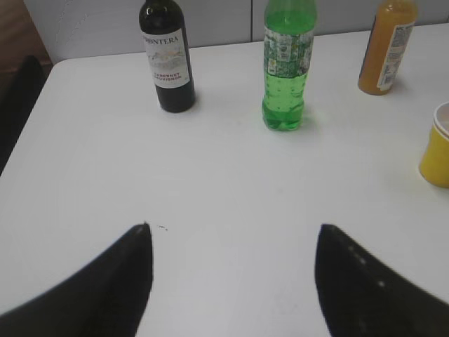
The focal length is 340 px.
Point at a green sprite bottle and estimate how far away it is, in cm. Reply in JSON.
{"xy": [290, 19], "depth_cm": 36.6}
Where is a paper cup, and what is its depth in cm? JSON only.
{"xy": [433, 168], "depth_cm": 40.3}
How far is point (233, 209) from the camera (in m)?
0.397
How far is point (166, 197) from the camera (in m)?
0.411
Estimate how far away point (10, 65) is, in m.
0.675
